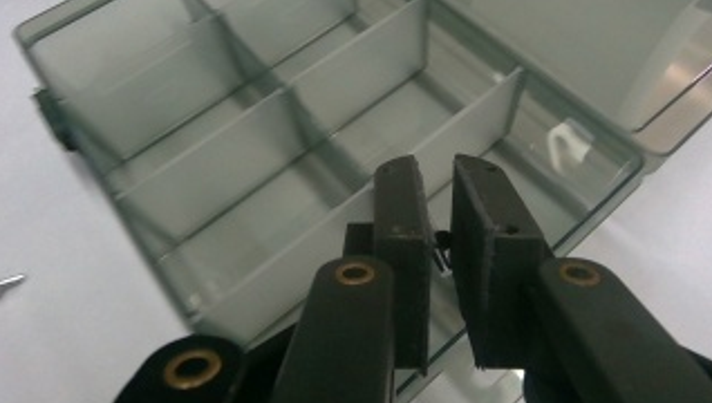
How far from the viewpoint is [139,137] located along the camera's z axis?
0.202m

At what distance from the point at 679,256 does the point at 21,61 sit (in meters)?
0.300

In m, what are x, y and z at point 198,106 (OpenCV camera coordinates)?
(-0.066, -0.041, 0.209)

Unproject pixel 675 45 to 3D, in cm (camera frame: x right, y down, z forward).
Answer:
(14.1, -6.8, 20.1)

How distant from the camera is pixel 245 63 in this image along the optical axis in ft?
0.667

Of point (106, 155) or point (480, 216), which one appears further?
point (106, 155)

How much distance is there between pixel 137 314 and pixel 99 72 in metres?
0.106

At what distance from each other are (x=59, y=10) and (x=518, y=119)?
186 mm

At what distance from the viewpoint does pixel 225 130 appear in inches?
6.25

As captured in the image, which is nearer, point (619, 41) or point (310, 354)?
point (310, 354)

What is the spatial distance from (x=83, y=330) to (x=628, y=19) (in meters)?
0.257

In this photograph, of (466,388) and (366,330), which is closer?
(366,330)

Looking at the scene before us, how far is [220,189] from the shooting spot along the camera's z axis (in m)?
0.179

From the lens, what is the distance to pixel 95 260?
19.2 cm

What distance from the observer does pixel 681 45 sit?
0.200 metres

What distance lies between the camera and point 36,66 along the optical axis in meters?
0.185

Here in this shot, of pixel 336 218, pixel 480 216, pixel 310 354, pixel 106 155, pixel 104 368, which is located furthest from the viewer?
pixel 106 155

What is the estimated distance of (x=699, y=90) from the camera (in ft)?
0.622

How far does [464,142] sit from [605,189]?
58 millimetres

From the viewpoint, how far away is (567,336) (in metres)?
0.060

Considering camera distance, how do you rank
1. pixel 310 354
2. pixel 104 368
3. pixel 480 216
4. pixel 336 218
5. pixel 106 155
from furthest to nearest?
pixel 106 155 > pixel 104 368 > pixel 336 218 > pixel 480 216 > pixel 310 354

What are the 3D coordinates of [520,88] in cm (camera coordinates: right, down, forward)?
(5.7, -3.9, 16.2)

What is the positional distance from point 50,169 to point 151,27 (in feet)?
0.244
